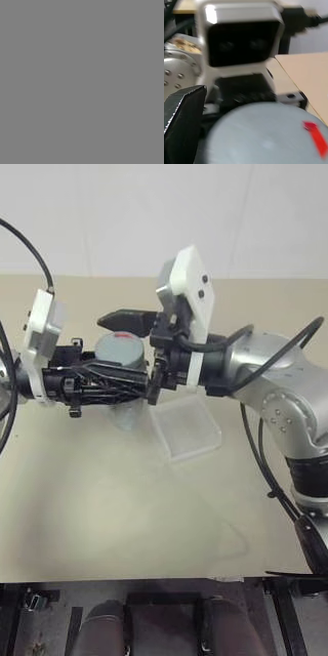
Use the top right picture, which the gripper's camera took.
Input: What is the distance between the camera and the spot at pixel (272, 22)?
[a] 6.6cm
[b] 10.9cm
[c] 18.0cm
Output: b
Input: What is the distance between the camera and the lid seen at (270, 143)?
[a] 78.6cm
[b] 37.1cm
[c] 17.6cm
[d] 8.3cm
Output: d
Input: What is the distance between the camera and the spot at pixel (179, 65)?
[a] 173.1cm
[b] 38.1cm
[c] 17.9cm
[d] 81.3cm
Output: c
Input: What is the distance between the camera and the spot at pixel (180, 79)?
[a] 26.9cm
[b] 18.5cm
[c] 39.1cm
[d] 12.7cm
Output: b
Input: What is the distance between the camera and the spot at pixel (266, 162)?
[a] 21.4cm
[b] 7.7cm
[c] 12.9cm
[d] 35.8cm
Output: b
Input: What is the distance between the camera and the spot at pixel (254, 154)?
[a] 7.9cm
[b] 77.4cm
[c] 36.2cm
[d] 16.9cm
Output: a
